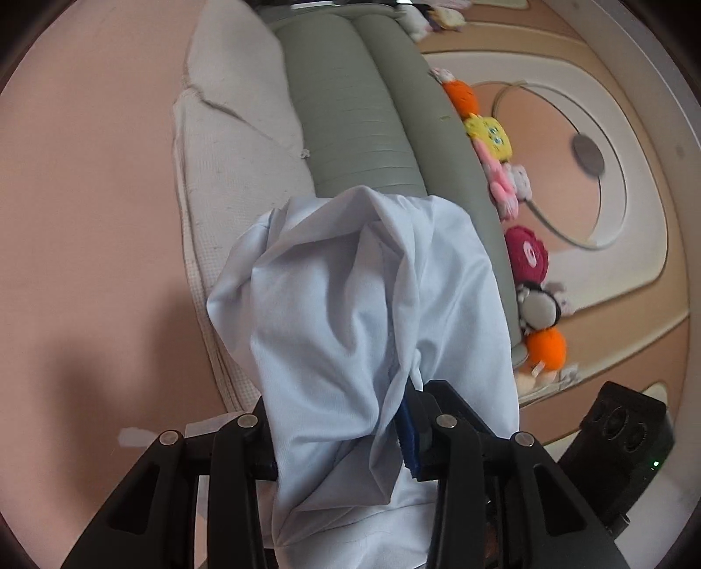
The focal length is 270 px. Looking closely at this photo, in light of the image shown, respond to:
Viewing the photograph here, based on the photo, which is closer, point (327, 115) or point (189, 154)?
point (189, 154)

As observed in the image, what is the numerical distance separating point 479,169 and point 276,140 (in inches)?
23.68

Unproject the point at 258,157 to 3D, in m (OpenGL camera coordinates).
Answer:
(-0.166, 0.265, -0.434)

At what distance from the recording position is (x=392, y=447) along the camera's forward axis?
9.1 centimetres

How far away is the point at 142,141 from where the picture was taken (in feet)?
0.701

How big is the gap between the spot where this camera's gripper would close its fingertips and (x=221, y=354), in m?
0.238

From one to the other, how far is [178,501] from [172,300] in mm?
267

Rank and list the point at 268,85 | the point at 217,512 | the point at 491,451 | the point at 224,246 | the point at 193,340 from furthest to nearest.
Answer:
the point at 268,85, the point at 224,246, the point at 193,340, the point at 491,451, the point at 217,512

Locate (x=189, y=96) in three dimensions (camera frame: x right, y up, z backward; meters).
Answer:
(-0.267, 0.345, -0.297)

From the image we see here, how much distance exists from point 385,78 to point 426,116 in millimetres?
221

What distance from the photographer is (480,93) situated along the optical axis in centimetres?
75.0

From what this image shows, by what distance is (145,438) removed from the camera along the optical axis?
0.555 feet

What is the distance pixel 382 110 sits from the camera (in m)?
0.671

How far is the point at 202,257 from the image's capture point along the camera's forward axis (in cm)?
31.5

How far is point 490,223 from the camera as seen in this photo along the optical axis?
27.11 inches

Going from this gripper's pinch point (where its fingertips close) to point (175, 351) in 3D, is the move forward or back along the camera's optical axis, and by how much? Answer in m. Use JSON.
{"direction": "forward", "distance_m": 0.113}

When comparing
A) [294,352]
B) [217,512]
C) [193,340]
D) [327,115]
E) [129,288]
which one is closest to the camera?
[217,512]

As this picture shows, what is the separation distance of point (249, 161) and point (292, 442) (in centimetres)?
46.6

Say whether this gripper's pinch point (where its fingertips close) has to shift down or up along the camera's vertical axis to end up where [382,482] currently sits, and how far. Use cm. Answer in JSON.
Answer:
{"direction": "down", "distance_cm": 3.6}

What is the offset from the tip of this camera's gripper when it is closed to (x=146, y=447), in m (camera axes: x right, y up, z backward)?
(-0.182, -0.099, -0.035)

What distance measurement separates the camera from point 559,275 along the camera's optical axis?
74.6 cm

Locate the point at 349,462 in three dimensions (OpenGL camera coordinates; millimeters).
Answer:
(1, -64, -92)

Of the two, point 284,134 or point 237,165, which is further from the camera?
point 284,134

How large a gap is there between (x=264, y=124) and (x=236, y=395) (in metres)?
0.521

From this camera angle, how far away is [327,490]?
0.086 m

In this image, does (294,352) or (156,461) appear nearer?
(156,461)

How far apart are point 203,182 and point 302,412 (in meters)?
0.368
